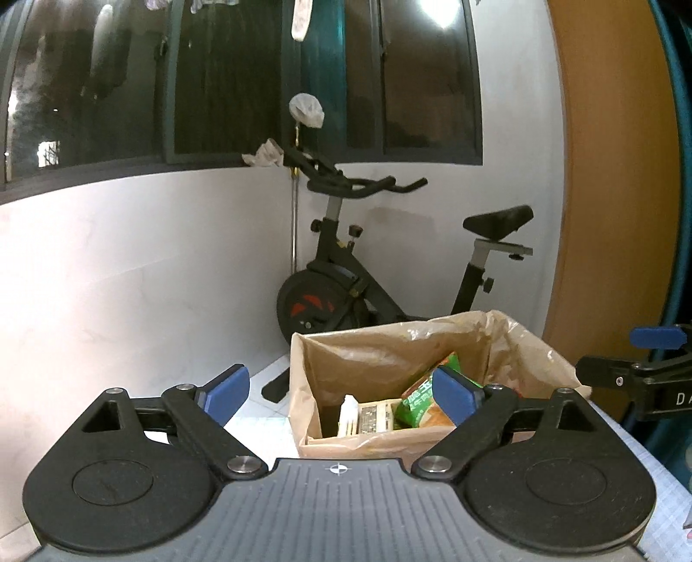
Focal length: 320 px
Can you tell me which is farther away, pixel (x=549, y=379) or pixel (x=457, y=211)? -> pixel (x=457, y=211)
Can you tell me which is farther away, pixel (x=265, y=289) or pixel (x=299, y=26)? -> pixel (x=265, y=289)
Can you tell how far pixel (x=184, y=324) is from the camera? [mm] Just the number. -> 1104
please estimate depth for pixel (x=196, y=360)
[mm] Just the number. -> 1166
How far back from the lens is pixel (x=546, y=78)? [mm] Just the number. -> 829
